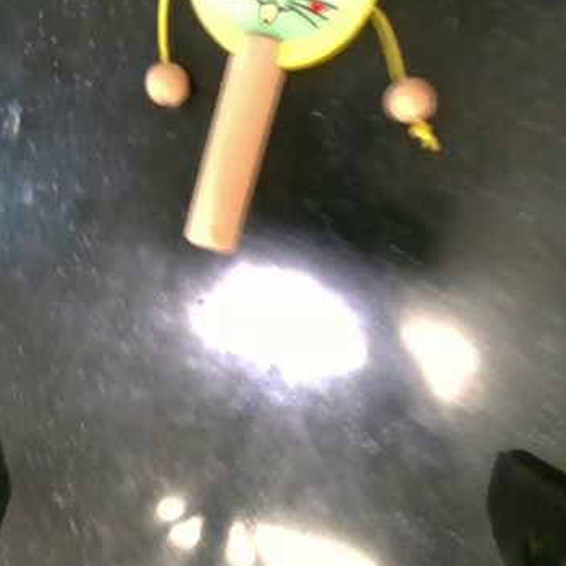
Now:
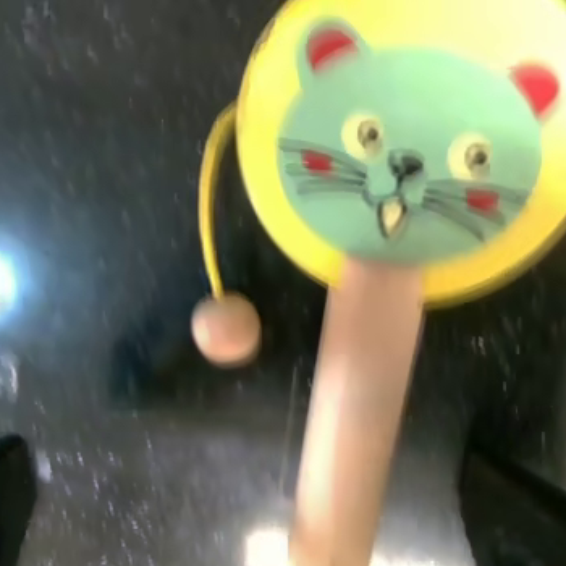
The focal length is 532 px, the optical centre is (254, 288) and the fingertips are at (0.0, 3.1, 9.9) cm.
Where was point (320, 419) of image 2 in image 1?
[219, 127]
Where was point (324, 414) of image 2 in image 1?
[221, 124]
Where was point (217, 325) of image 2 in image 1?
[162, 77]
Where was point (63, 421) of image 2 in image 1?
[47, 159]
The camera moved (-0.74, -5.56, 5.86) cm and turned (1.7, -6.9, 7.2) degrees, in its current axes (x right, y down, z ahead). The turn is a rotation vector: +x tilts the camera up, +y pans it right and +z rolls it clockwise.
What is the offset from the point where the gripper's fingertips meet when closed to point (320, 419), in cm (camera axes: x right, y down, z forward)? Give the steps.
In image 1: (219, 127)
Lens distortion: small
With the camera's turn undone = (219, 127) rotated by (-1.7, 6.9, -7.2) degrees = (264, 146)
Disparity in y = 146 - 419 = -273 px
Pixels from centre = 146 - 288 = -142 px
Depth = (focal length * move down - pixels from centre * move ahead) / disparity = (532 * (-5.56) - (-142) * 5.86) / (-273) = (-2957.92 - (-832.12)) / (-273) = -2125.8 / (-273) = 7.8 cm
Right of the camera = (x - centre x) * depth / focal length = (320 - 254) * 7.8 / 532 = 1.0 cm
Down from the camera = (y - centre y) * depth / focal length = (419 - 288) * 7.8 / 532 = 1.9 cm
Offset = (right, down, depth) - fingertips = (1.0, 1.9, 7.8) - (0.0, 3.1, 9.9) = (1.0, -1.2, -2.1) cm
Between the fingers? no
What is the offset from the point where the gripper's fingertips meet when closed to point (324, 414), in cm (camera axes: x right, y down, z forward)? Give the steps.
In image 1: (221, 124)
Lens distortion: small
With the camera's turn undone = (221, 124) rotated by (-1.7, 6.9, -7.2) degrees = (266, 143)
Disparity in y = 143 - 414 = -271 px
Pixels from centre = 143 - 288 = -145 px
Depth = (focal length * move down - pixels from centre * move ahead) / disparity = (532 * (-5.56) - (-145) * 5.86) / (-271) = (-2957.92 - (-849.7)) / (-271) = -2108.22 / (-271) = 7.8 cm
Right of the camera = (x - centre x) * depth / focal length = (324 - 254) * 7.8 / 532 = 1.0 cm
Down from the camera = (y - centre y) * depth / focal length = (414 - 288) * 7.8 / 532 = 1.8 cm
Offset = (right, down, depth) - fingertips = (1.0, 1.8, 7.8) - (0.0, 3.1, 9.9) = (1.0, -1.3, -2.1) cm
Between the fingers? no
